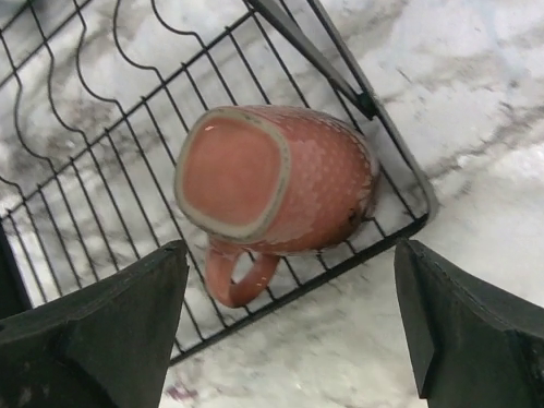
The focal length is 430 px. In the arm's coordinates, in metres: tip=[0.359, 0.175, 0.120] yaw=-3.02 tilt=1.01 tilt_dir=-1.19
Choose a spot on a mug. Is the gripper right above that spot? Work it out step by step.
Mug: at (275, 180)
Where the gripper would land: (365, 244)
Error right in the picture ≈ -0.008 m
Error up in the picture ≈ 0.025 m
Picture right, in the arm's axes = (cos(yaw), sin(yaw)) = (cos(-3.02), sin(-3.02)) = (-0.993, -0.121)
Picture up, in the arm's axes = (-sin(yaw), cos(yaw)) = (0.121, -0.993)
Move = error right × picture right + error up × picture up = -0.008 × (-0.993, -0.121) + 0.025 × (0.121, -0.993) = (0.011, -0.024) m
New position = tip + move = (0.359, 0.175) + (0.011, -0.024) = (0.370, 0.151) m
Length of the move = √(0.011² + (-0.024)²) = 0.026 m
Lined up (within 0.02 m)? 0.026 ≥ 0.02, so no
